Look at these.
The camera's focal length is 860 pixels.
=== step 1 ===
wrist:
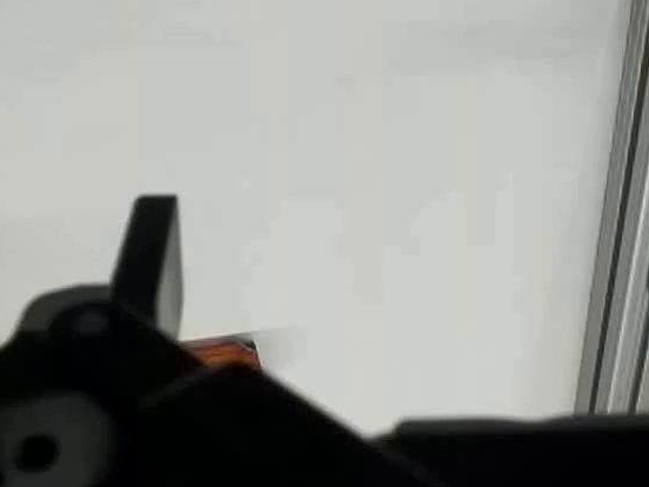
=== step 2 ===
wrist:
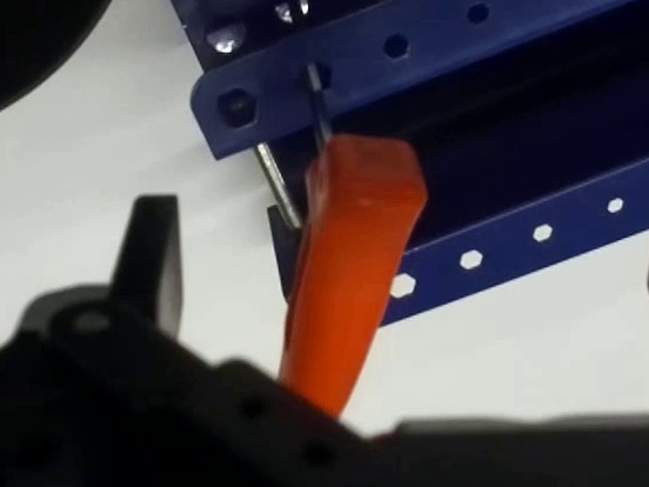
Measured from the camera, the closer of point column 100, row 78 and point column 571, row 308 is point column 100, row 78.
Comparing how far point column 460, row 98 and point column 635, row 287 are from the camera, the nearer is point column 460, row 98.
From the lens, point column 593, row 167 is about 27.6cm away.
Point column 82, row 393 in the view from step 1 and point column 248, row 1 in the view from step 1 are 35.5cm apart.
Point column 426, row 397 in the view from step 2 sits 42.1cm from the camera.
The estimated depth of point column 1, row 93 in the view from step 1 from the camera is 42.8cm.
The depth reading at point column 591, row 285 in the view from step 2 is 39.6cm.
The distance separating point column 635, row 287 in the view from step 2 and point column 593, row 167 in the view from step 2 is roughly 14.2cm.
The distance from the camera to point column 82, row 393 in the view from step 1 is 10.6cm.
